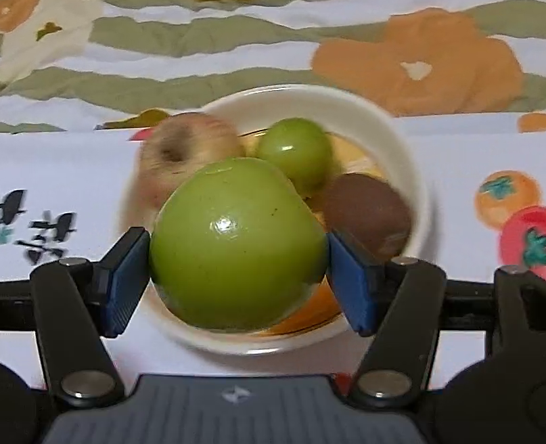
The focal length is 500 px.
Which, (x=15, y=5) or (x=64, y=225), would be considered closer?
(x=64, y=225)

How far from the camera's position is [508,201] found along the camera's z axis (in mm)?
309

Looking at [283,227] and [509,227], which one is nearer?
[283,227]

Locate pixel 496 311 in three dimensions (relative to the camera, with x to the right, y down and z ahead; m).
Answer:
(0.041, 0.018, 0.086)

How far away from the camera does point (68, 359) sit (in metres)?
0.067

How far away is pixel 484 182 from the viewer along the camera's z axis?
0.321 meters

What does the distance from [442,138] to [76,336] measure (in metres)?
0.326

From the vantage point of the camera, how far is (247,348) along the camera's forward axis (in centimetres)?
25.7

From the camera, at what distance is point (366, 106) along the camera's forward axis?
0.334 m

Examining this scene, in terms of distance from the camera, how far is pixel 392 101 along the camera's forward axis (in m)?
0.613

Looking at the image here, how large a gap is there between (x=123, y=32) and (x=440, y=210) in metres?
0.704

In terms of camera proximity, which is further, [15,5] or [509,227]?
[15,5]

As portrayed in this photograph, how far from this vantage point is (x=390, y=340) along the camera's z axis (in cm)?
7.6

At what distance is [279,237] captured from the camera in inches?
4.97

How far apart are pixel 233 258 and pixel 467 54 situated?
23.81 inches

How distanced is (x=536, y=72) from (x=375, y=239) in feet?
1.528

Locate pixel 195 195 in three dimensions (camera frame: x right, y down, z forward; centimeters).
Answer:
(-2.0, -0.7, 13.3)

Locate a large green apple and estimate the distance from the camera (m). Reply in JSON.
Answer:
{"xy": [238, 243], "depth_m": 0.124}
